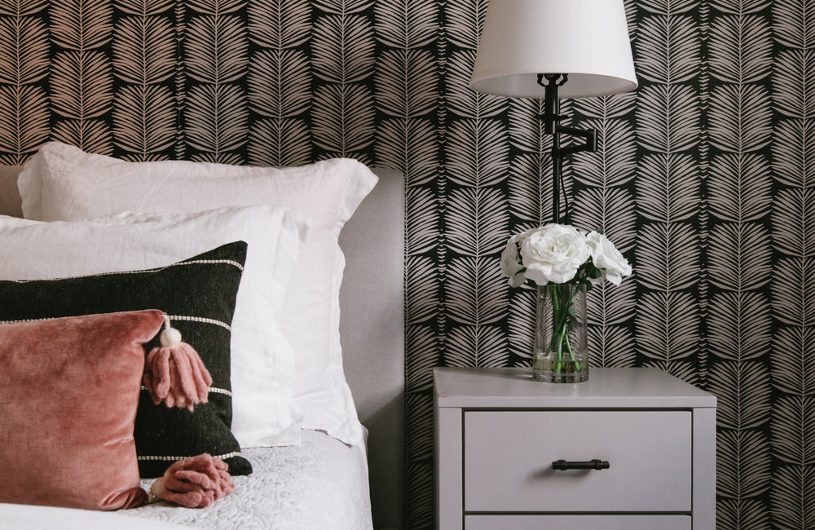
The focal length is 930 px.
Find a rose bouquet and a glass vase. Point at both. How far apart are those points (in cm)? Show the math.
Rose bouquet: pixel (561, 289), depth: about 179.3 cm
Glass vase: pixel (561, 334), depth: about 179.2 cm
Offset across the image: about 8.8 cm
Depth offset = 179.3 - 179.2 = 0.1 cm
Total distance = sqrt(offset across the image^2 + depth offset^2) = sqrt(8.8^2 + 0.1^2) = 8.8 cm
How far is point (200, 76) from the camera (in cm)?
209.0
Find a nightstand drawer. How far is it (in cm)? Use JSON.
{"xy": [578, 438], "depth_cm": 170.2}
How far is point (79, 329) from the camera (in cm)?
129.0
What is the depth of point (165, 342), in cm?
135.3
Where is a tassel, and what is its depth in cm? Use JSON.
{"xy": [175, 372], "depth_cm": 134.0}
